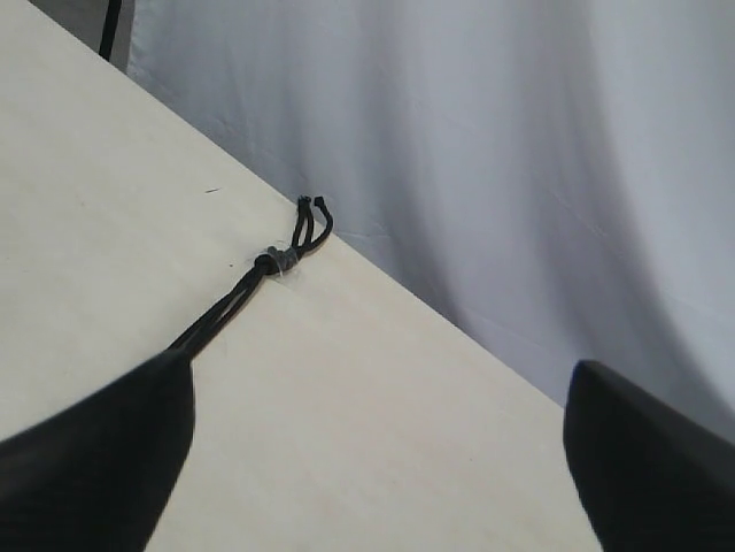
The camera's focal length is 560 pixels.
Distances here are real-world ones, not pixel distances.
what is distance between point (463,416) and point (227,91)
About 749 mm apart.
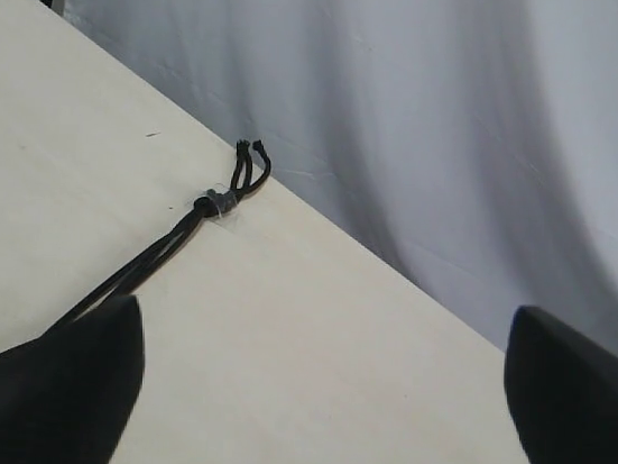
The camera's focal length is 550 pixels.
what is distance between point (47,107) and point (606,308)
About 804 mm apart.
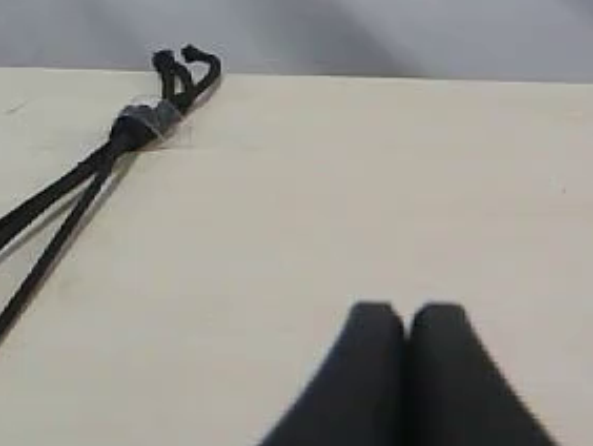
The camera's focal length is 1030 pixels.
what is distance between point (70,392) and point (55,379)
About 12 mm apart.
